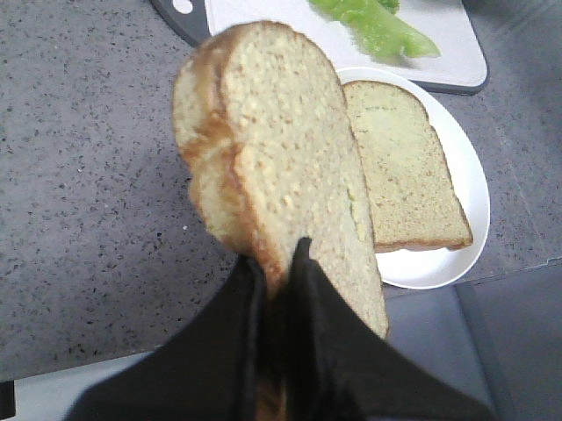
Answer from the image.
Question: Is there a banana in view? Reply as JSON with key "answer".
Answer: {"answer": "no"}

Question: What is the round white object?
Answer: A plate

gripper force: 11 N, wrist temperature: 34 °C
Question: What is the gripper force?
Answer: The gripper force is 11 N.

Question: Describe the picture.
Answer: A dark gripper holds a slice of bread over a speckled grey countertop, near a white plate with another slice and a white board with something green on it.

Question: Estimate the real-world distance between the plate at column 465, row 175 and the bread at column 281, row 149. (in metres) Number only.
Answer: 0.300

Question: Tell me the distance between the camera and the surface at column 258, row 15. (in metres) Number only.
Answer: 0.356

